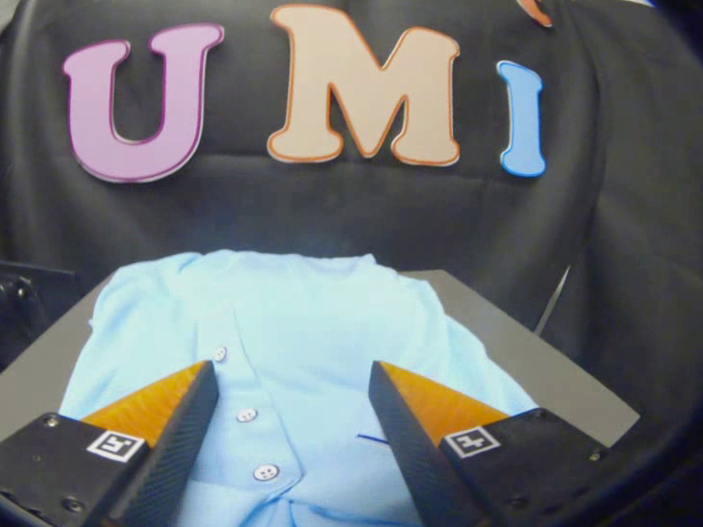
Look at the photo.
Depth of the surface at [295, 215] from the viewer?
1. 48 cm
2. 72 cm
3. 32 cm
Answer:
1
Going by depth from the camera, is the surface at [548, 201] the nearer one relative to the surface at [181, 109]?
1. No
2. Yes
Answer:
1
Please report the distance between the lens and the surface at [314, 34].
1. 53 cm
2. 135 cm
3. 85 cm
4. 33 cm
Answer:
4
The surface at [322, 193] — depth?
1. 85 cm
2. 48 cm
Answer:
2
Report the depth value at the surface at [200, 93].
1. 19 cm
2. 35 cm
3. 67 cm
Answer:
2
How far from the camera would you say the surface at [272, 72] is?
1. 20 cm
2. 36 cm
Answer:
2
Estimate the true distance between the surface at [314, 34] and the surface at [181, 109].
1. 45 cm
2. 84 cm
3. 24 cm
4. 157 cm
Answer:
3
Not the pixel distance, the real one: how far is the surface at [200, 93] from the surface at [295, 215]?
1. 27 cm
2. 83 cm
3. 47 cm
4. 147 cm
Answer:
1
